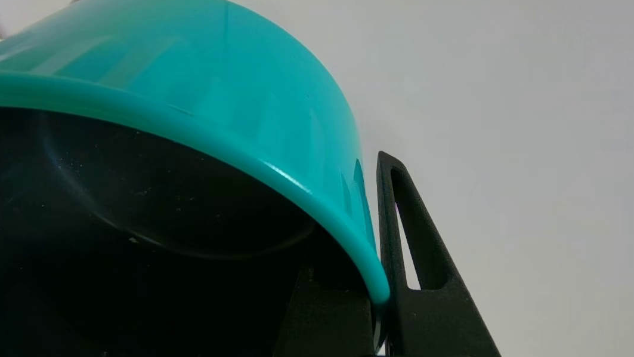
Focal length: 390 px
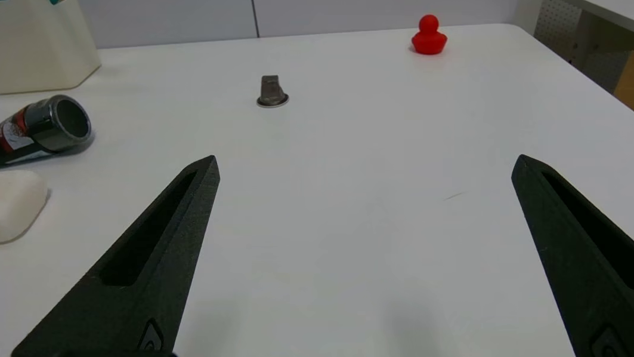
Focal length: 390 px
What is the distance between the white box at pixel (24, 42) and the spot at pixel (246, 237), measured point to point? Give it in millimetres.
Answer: 415 millimetres
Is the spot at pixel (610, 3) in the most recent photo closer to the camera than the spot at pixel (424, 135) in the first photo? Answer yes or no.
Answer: no
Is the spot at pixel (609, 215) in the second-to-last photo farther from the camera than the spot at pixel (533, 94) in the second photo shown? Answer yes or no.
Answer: no
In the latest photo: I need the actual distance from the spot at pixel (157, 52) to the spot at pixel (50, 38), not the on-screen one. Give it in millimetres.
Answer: 151 millimetres
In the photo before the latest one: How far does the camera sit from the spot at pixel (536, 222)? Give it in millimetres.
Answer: 209 millimetres
